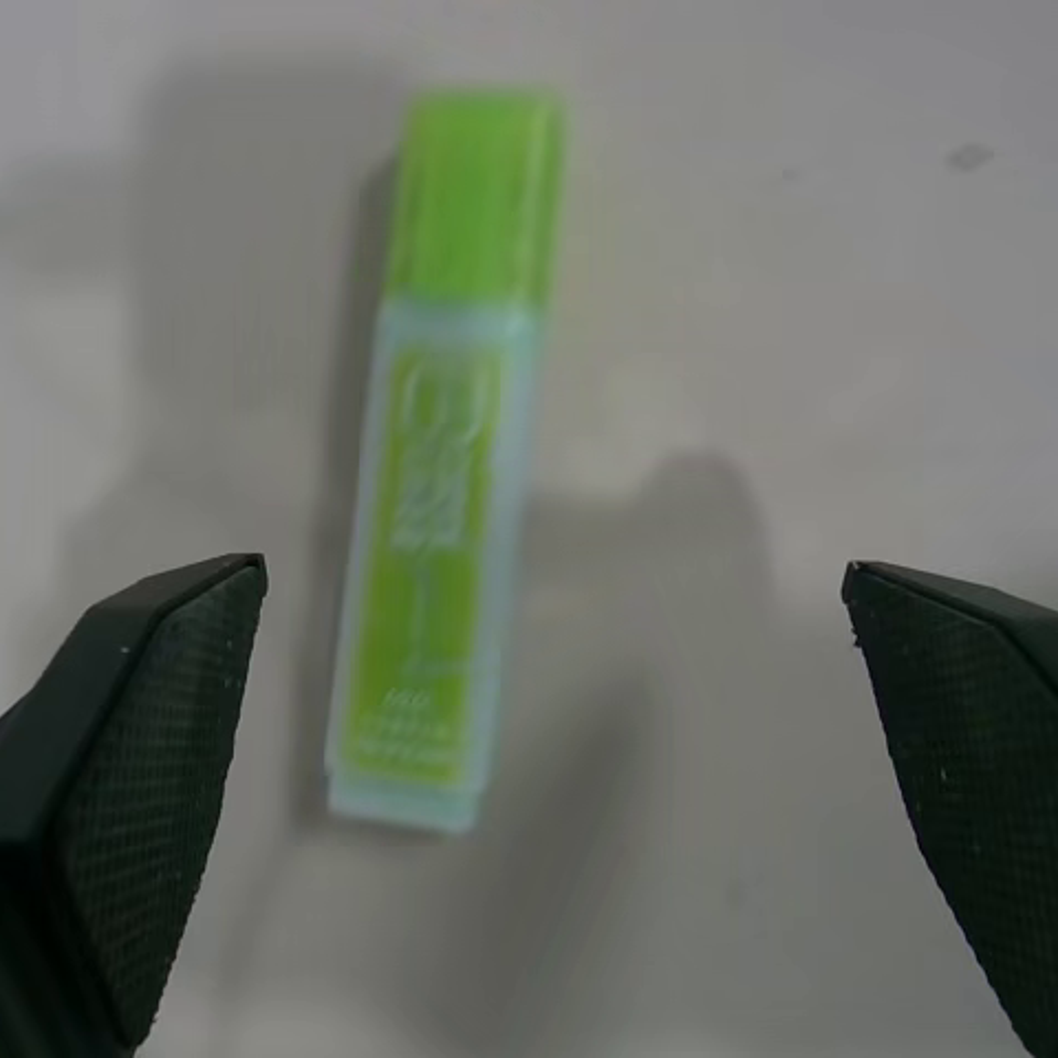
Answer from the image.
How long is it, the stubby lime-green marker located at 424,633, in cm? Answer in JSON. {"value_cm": 10.9}
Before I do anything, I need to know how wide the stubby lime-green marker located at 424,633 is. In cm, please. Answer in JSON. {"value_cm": 2.4}
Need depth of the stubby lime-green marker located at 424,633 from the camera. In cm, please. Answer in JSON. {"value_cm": 12.8}
